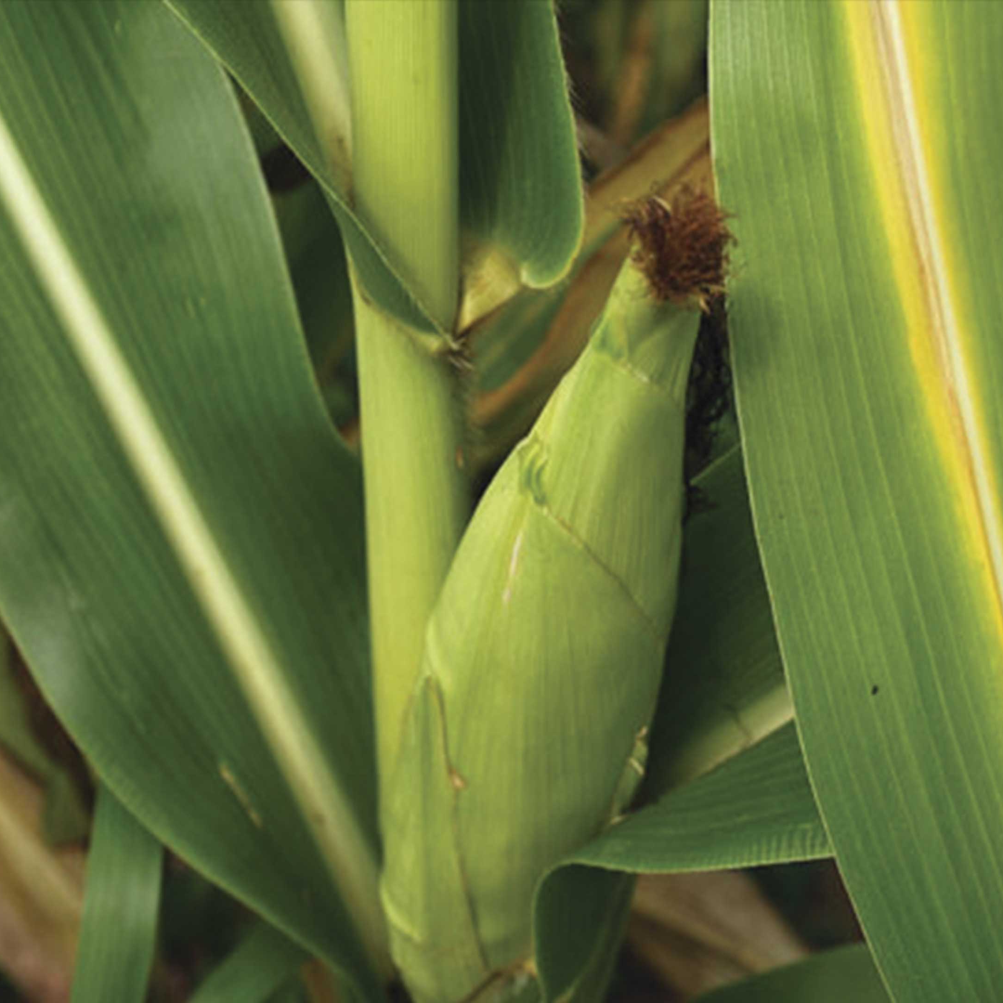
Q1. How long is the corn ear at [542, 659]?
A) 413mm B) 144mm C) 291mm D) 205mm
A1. D)

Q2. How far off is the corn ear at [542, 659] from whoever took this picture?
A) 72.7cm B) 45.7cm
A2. B)

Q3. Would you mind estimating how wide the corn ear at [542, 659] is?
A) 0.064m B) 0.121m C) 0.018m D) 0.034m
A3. A)

